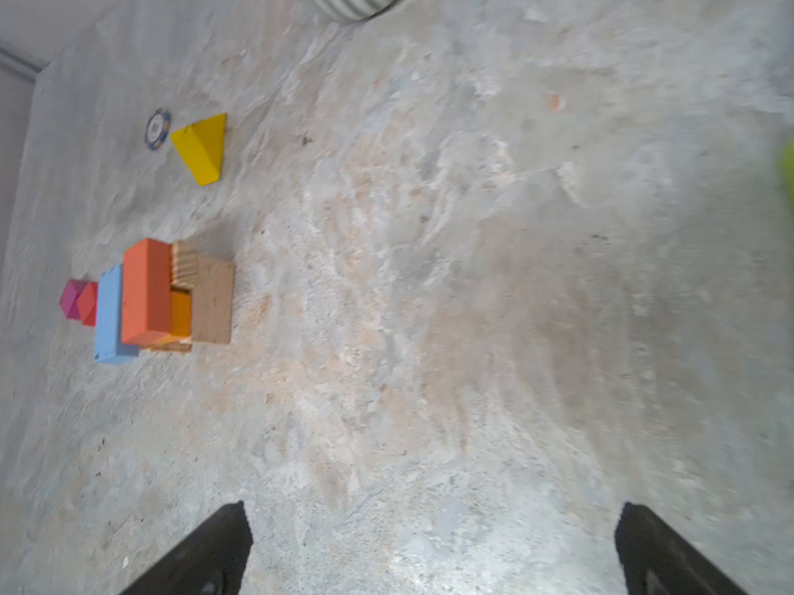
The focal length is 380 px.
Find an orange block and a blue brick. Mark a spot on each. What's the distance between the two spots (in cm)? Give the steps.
Orange block: pixel (146, 259), depth ≈ 24.3 cm
Blue brick: pixel (113, 352), depth ≈ 24.7 cm
Difference in the image plane ≈ 6.2 cm
Depth difference = 24.7 - 24.3 = 0.4 cm
Distance = √(difference in the image plane² + depth difference²) = √(6.2² + 0.4²) = 6.2 cm
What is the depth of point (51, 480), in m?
0.391
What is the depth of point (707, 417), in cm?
14.6
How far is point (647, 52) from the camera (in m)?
0.174
